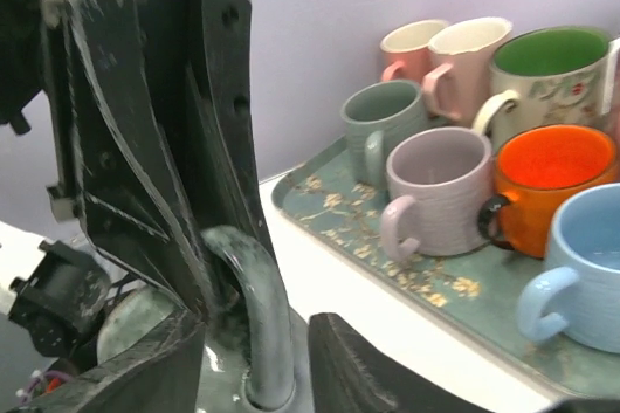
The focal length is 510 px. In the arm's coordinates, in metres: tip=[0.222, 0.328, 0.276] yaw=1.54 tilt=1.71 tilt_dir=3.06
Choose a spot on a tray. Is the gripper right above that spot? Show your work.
Tray: pixel (465, 287)
Spot straight below the gripper: (286, 383)
Gap right in the image ≈ 0.105 m
Gap up in the image ≈ 0.226 m
Image right, in the arm's axes = (cos(yaw), sin(yaw)) = (cos(1.54), sin(1.54)) = (0.031, 1.000)
Image up, in the arm's axes = (-sin(yaw), cos(yaw)) = (-1.000, 0.031)
Move = gap right × image right + gap up × image up = 0.105 × (0.031, 1.000) + 0.226 × (-1.000, 0.031) = (-0.223, 0.112) m
New position = tip + move = (0.222, 0.328) + (-0.223, 0.112) = (-0.001, 0.440) m
Distance to move = √((-0.223)² + 0.112²) = 0.250 m
Lined up (within 0.02 m)? 0.250 ≥ 0.02, so no
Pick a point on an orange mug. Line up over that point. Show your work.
Orange mug: pixel (557, 159)
Spot straight below the gripper: (286, 383)
Gap right in the image ≈ 0.204 m
Gap up in the image ≈ 0.276 m
Image right, in the arm's axes = (cos(yaw), sin(yaw)) = (cos(1.54), sin(1.54)) = (0.031, 1.000)
Image up, in the arm's axes = (-sin(yaw), cos(yaw)) = (-1.000, 0.031)
Move = gap right × image right + gap up × image up = 0.204 × (0.031, 1.000) + 0.276 × (-1.000, 0.031) = (-0.270, 0.213) m
New position = tip + move = (0.222, 0.328) + (-0.270, 0.213) = (-0.048, 0.541) m
Distance to move = √((-0.270)² + 0.213²) = 0.344 m
Lined up before the move (within 0.02 m)? 0.344 ≥ 0.02, so no
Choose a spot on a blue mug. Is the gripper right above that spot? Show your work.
Blue mug: pixel (615, 294)
Spot straight below the gripper: (286, 383)
Gap right in the image ≈ 0.181 m
Gap up in the image ≈ 0.133 m
Image right, in the arm's axes = (cos(yaw), sin(yaw)) = (cos(1.54), sin(1.54)) = (0.031, 1.000)
Image up, in the arm's axes = (-sin(yaw), cos(yaw)) = (-1.000, 0.031)
Move = gap right × image right + gap up × image up = 0.181 × (0.031, 1.000) + 0.133 × (-1.000, 0.031) = (-0.127, 0.185) m
New position = tip + move = (0.222, 0.328) + (-0.127, 0.185) = (0.095, 0.513) m
Distance to move = √((-0.127)² + 0.185²) = 0.224 m
Lined up (within 0.02 m)? 0.224 ≥ 0.02, so no
